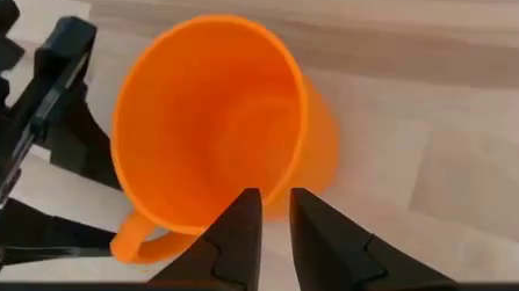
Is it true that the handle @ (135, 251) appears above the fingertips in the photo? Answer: No.
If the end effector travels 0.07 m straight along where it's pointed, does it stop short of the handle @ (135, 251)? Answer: No.
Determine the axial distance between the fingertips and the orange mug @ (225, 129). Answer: About 12.1 cm.
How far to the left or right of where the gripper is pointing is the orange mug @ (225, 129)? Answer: 2.2 cm left.
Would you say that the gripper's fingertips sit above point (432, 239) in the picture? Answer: Yes.
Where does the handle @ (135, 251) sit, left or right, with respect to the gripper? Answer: Left.
